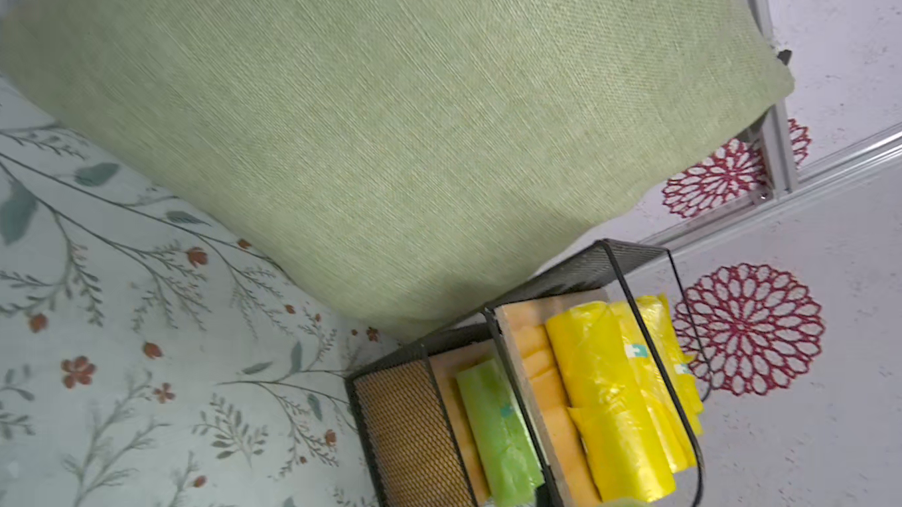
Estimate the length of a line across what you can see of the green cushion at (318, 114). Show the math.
True size ≈ 48.7 cm
Opposite edges: (54, 114), (760, 114)
Size in the image = 760 - 54 = 706 px
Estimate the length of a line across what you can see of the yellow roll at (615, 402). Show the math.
True size ≈ 5.0 cm
Opposite edges: (572, 418), (641, 394)
Size in the image = √((641 - 572)² + (418 - 394)²) = 73 px
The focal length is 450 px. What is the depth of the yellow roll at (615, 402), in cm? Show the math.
Depth = focal length × true size / size in the image = 450 × 5.0 / 73 = 30.8 cm
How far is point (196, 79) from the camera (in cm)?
23.0
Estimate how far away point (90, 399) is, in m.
0.243
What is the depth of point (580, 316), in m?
0.327
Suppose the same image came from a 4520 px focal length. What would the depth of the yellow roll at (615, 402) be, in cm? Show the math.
Depth = focal length × true size / size in the image = 4520 × 5.0 / 73 = 309.6 cm
